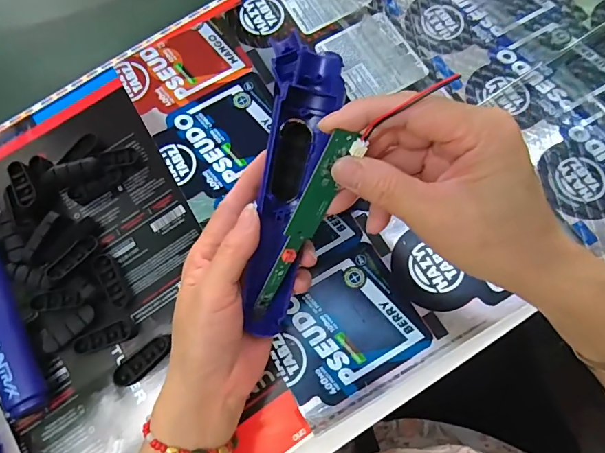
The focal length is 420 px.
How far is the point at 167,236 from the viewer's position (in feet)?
1.162

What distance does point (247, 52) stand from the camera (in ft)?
1.304

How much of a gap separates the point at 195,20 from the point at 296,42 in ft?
0.353

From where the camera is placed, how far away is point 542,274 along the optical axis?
0.202 metres

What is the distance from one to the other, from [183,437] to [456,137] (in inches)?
8.78

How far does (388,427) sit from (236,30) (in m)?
0.413

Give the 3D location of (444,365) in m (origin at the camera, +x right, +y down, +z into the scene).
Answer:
(0.106, 0.104, 0.317)

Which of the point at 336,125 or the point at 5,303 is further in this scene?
the point at 5,303

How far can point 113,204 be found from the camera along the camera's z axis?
36.1cm

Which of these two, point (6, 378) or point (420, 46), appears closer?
point (6, 378)

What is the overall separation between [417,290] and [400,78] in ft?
0.649

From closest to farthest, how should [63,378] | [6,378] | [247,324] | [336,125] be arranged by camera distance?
[336,125]
[247,324]
[6,378]
[63,378]

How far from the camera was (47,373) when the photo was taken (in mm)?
321

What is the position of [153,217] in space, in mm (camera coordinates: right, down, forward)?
(-131, -8, 357)

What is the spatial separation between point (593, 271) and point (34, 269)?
384mm

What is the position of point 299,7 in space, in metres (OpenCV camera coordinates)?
(-0.004, -0.218, 0.413)

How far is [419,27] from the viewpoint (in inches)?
16.09

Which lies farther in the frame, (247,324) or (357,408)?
(357,408)

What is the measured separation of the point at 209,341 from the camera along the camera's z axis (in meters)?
0.228

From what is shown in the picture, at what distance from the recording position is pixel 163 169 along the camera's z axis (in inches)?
14.45

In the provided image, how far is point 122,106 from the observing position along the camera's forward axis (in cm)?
38.0

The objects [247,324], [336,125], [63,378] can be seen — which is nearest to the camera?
[336,125]

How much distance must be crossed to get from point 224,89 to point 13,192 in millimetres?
206
